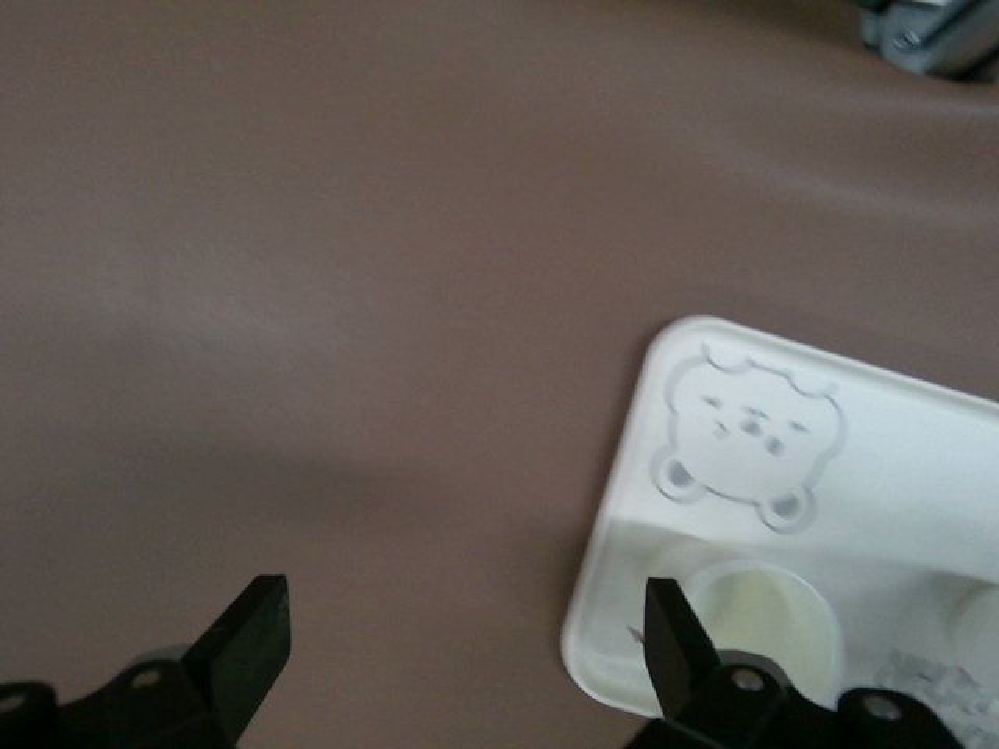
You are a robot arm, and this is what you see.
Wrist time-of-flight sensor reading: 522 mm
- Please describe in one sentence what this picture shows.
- The picture shows a brown surface with a white tray bearing a bear-face design at the lower right, a round pale container on the tray, and two black gripper fingers at the bottom edge.
- remaining TCP advance to the tray @ 873,451, in cm? Use a full sentence.
- Ignoring sideways offset, the tray @ 873,451 is ahead of the fingertips along the tool axis by 17.9 centimetres.
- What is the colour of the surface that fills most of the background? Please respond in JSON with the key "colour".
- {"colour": "brown"}
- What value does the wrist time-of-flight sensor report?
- 522 mm
- For the fingers to point straight at the tray @ 873,451, how much horizontal and vertical travel is needed, in cm? Use a full sentence.
- The horizontal and vertical correction to target the tray @ 873,451 is 22.0 centimetres to the right and 0.6 centimetres up.
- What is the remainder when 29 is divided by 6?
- The remainder is 5.
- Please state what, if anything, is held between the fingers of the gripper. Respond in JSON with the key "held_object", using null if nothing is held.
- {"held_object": null}
